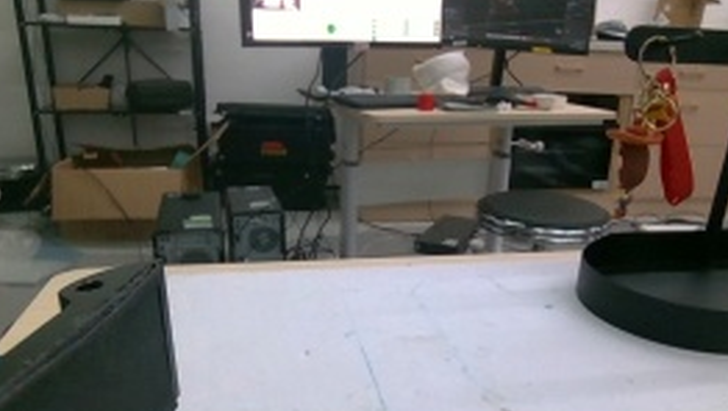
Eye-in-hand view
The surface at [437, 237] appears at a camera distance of 2.5 metres.
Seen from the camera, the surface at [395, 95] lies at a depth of 1.7 metres.
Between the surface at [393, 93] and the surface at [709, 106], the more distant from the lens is the surface at [709, 106].
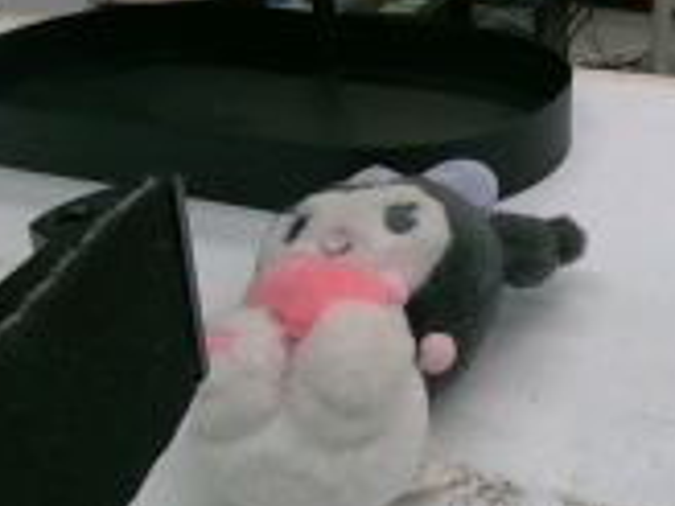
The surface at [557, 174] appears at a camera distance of 0.4 metres.
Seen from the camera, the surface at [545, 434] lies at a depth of 0.2 metres.
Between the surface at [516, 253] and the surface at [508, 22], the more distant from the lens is the surface at [508, 22].
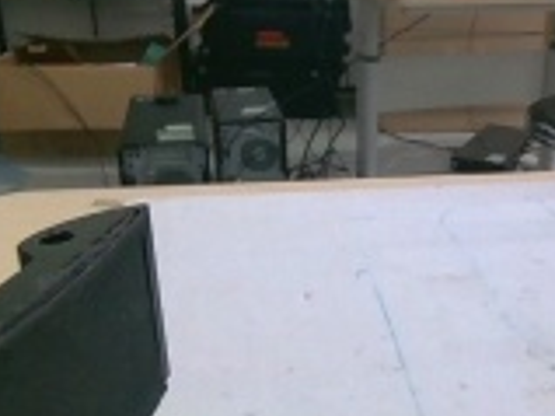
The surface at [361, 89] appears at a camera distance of 1.9 metres.
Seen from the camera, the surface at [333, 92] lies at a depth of 2.9 metres.
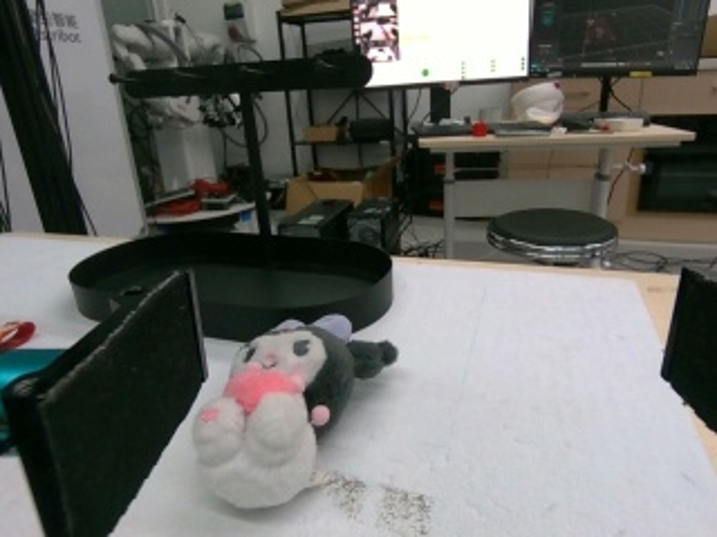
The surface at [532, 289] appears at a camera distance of 0.4 metres.
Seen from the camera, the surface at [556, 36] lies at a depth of 1.7 metres.
